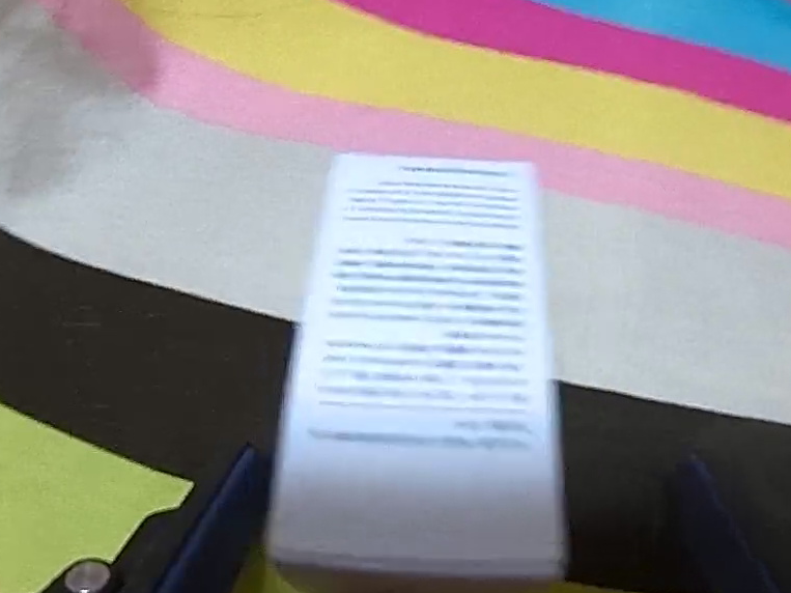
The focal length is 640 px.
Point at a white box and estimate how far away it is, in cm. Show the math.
Position in the image: (420, 379)
Edge pixels: (288, 373), (557, 386)
Apparent size = sqrt((557 - 288)**2 + (386 - 373)**2) = 269 px
Actual size ~ 4.3 cm
Depth = focal length * actual size / apparent size = 640 * 4.3 / 269 = 10.2 cm
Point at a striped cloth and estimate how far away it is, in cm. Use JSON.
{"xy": [673, 68], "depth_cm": 22.9}
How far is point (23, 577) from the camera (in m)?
0.10
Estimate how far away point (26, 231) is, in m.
0.15
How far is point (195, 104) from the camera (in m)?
0.18
